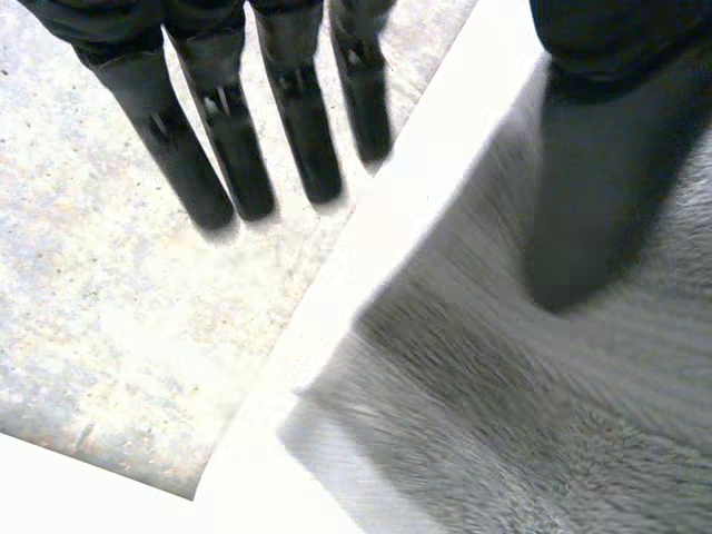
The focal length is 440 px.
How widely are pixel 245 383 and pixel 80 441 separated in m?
0.19

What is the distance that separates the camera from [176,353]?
0.50 metres

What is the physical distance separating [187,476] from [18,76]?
18.33 inches

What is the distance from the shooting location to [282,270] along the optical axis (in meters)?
0.52

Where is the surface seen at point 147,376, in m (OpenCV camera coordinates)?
(-0.238, 0.120, 0.493)

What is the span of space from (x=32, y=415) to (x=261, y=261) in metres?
0.29

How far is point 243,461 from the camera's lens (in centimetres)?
42.0

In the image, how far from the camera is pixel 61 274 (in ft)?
1.50

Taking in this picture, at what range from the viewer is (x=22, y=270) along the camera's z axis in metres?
0.45

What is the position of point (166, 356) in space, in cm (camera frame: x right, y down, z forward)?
(-21.8, 9.8, 49.7)

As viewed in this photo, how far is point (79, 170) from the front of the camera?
45.0cm

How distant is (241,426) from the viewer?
48.0cm

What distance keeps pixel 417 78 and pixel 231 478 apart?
0.50 meters

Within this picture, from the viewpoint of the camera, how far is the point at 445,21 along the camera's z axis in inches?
21.68

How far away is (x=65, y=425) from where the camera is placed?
1.557ft

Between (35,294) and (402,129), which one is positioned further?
(402,129)

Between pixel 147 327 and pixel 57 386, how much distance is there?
0.11 m

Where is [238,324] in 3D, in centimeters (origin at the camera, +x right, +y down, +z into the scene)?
(-14.0, 6.3, 51.6)

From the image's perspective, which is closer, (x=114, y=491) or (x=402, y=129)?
(x=114, y=491)

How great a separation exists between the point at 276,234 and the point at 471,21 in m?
0.35
